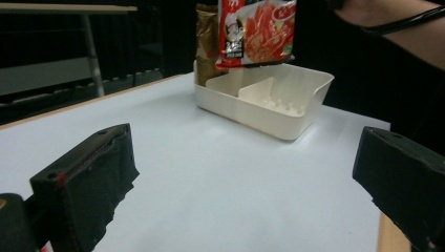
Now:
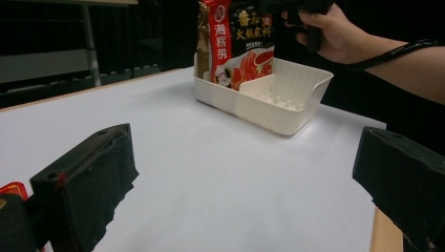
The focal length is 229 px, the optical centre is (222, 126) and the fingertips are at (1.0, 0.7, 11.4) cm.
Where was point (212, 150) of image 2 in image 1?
[214, 158]
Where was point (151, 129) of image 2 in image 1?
[154, 138]
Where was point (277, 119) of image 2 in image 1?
[278, 124]
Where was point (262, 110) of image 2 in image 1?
[263, 116]
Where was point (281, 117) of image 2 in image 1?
[282, 122]
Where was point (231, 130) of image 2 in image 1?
[233, 136]
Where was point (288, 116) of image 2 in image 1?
[289, 121]
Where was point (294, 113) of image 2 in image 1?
[295, 119]
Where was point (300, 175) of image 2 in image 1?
[303, 181]
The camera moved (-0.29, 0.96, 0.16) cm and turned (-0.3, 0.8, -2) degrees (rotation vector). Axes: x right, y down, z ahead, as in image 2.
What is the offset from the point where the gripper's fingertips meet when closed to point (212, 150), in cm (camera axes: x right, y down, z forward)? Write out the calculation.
Match in image 1: (214, 158)
Lens distortion: small
Without the rotation = (214, 158) rotated by (0.3, -0.8, 2) degrees = (210, 156)
Shift in y = 156 - 150 = 6 px, too small to triangulate
Depth ~ 32.2 cm
Right of the camera = (x - centre x) * depth / focal length = (212 - 222) * 32.2 / 229 = -1.4 cm
Down from the camera = (y - centre y) * depth / focal length = (150 - 126) * 32.2 / 229 = 3.4 cm
Offset = (right, down, depth) - fingertips = (-1.4, 3.4, 32.2) - (1.0, 0.7, 11.4) = (-2.4, 2.7, 20.8) cm
Between the fingers? no
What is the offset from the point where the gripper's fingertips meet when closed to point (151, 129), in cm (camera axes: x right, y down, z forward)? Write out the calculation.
Match in image 1: (154, 138)
Lens distortion: small
Without the rotation = (154, 138) rotated by (0.3, -0.8, 2) degrees = (150, 134)
Shift in y = 134 - 129 = 5 px, too small to triangulate
Depth ~ 35.1 cm
Right of the camera = (x - centre x) * depth / focal length = (151 - 222) * 35.1 / 229 = -10.9 cm
Down from the camera = (y - centre y) * depth / focal length = (129 - 126) * 35.1 / 229 = 0.5 cm
Offset = (right, down, depth) - fingertips = (-10.9, 0.5, 35.1) - (1.0, 0.7, 11.4) = (-11.9, -0.2, 23.7) cm
Between the fingers? no
